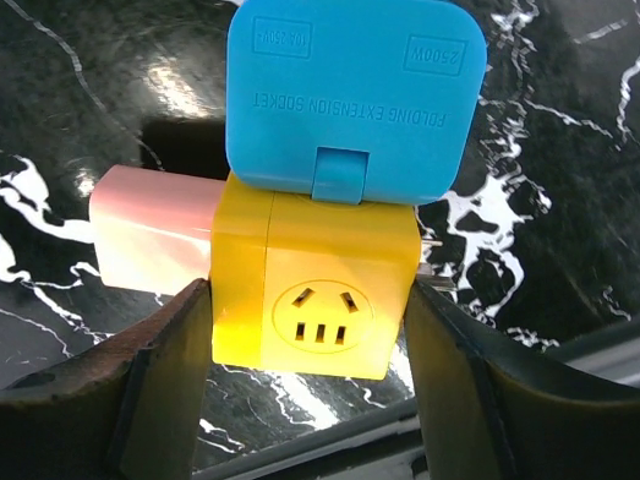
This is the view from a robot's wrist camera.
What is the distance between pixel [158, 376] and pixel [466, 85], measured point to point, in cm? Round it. 9
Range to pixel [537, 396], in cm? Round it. 6
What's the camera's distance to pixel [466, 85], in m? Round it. 0.11
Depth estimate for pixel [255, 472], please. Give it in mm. 326
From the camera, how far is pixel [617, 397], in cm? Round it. 6
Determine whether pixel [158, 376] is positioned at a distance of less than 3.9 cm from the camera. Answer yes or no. No
